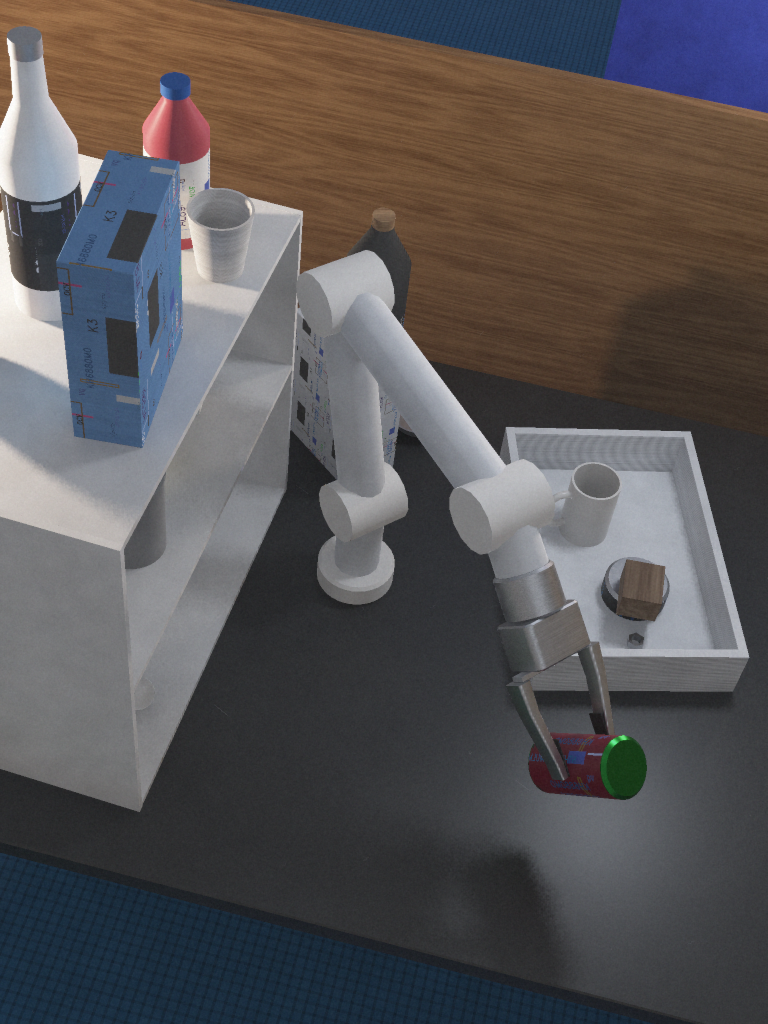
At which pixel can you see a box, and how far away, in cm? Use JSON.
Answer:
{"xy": [122, 297], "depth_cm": 124.2}

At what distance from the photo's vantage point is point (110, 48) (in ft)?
7.082

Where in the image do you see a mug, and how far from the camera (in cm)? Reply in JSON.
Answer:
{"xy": [588, 504], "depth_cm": 190.5}

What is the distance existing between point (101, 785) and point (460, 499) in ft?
1.714

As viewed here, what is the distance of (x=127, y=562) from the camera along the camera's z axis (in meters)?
1.570

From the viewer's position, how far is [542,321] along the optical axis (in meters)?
2.352

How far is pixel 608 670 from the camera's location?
1.787 m

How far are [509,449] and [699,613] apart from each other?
1.089 feet

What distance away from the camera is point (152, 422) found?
4.613 feet

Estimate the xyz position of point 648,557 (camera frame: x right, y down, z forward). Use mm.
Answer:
(356, 61, 1966)

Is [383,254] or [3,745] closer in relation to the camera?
[3,745]

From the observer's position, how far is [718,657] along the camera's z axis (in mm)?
1778

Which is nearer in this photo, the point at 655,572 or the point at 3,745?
the point at 3,745

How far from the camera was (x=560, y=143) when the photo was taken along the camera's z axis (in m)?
2.102

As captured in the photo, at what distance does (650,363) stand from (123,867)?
121.8 centimetres

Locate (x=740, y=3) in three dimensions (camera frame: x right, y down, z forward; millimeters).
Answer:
(670, -956, 2747)

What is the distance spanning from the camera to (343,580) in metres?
1.854

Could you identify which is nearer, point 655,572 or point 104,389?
point 104,389

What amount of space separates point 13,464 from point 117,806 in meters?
0.486
